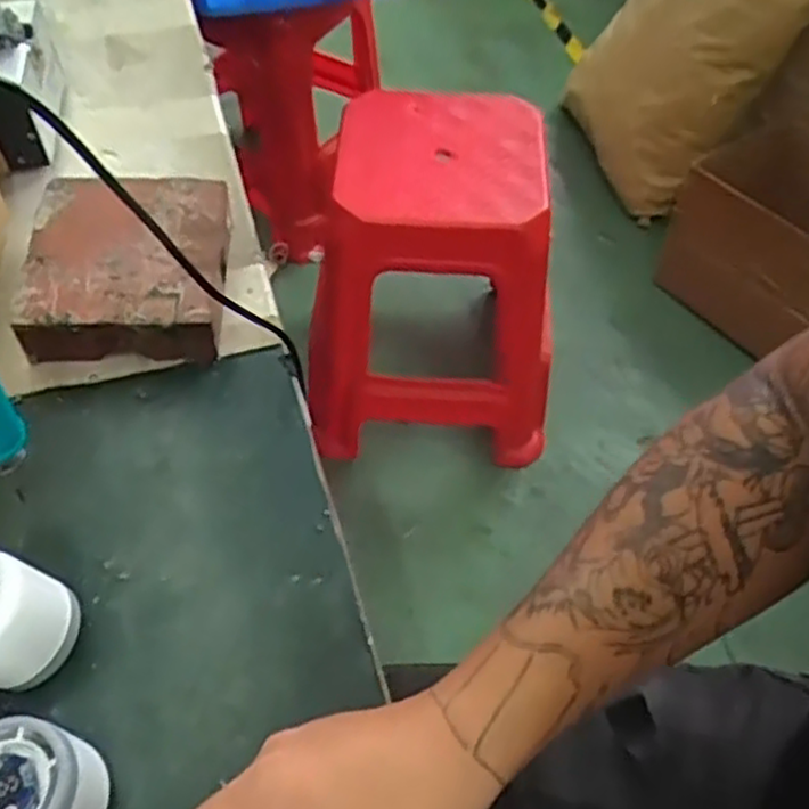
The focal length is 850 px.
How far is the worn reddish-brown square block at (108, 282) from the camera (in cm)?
60.6
